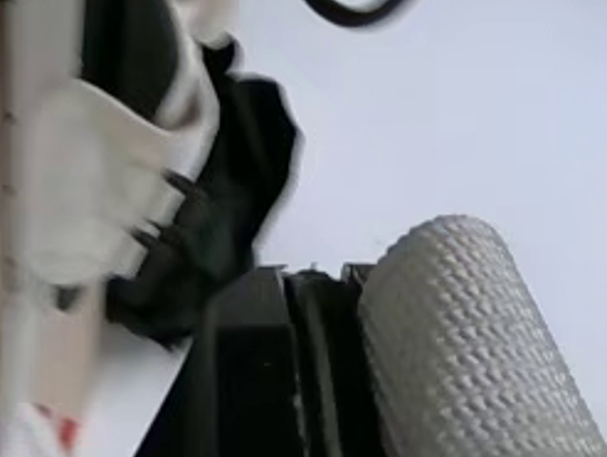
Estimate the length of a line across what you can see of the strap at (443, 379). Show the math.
Physical size ≈ 1.3 cm
Edge pixels: (377, 394), (560, 354)
Size in pixels = √((560 - 377)² + (394 - 354)²) = 187 px
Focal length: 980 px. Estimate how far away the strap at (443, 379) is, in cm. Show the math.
Depth = focal length × physical size / size in pixels = 980 × 1.3 / 187 = 6.8 cm
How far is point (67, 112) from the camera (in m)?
0.325
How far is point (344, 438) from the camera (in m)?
0.065
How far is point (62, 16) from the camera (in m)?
0.296
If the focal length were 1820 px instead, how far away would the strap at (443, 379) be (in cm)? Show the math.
Depth = focal length × physical size / size in pixels = 1820 × 1.3 / 187 = 12.7 cm
